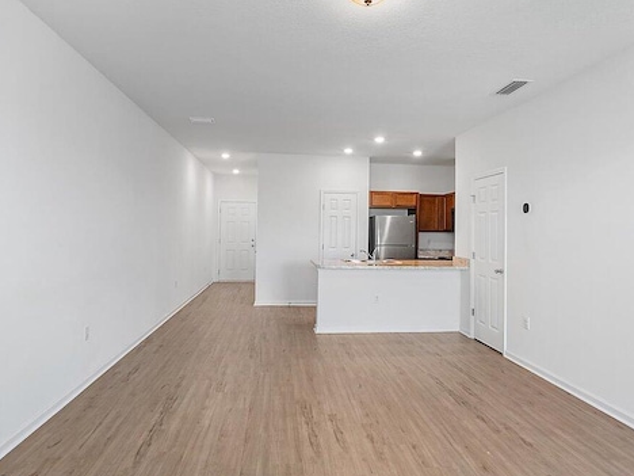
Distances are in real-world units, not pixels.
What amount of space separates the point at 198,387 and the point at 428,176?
617cm

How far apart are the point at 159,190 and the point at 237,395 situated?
3162mm

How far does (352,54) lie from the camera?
10.3ft

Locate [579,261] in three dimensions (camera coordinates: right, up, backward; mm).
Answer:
(2192, -188, -3498)

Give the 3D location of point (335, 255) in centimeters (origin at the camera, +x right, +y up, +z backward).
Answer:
(33, -30, -746)

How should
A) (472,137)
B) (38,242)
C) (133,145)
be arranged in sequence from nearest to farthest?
(38,242), (133,145), (472,137)

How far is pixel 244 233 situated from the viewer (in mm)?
10709

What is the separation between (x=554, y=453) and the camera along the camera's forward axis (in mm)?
2616

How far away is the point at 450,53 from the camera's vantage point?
3.09m

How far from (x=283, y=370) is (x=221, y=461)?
5.17 feet

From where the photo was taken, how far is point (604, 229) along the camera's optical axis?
10.6 ft

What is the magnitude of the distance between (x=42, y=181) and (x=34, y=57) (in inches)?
31.0

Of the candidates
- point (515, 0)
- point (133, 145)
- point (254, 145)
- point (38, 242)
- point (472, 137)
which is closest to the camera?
point (515, 0)

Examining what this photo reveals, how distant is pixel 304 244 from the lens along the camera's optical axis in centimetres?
739

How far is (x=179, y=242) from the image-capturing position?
266 inches

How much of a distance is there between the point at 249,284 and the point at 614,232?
326 inches

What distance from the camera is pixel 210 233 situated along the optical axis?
992cm

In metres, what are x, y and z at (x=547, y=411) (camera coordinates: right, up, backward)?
(1.74, -1.30, -3.20)

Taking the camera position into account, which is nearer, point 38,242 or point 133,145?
point 38,242

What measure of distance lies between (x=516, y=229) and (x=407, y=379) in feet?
6.34

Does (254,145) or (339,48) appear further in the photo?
(254,145)

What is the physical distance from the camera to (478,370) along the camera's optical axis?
412 centimetres
